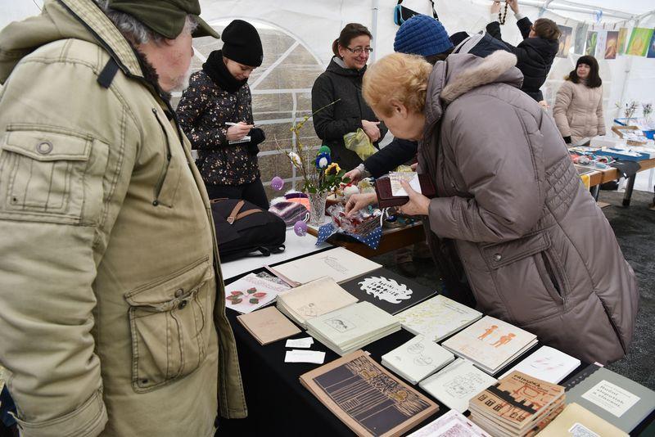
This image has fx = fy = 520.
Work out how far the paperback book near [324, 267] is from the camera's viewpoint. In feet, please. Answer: 5.6
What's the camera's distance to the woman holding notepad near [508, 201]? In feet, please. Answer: 4.2
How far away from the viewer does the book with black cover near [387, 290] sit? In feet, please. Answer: 5.1
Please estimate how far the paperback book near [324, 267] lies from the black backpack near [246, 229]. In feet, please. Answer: 1.0
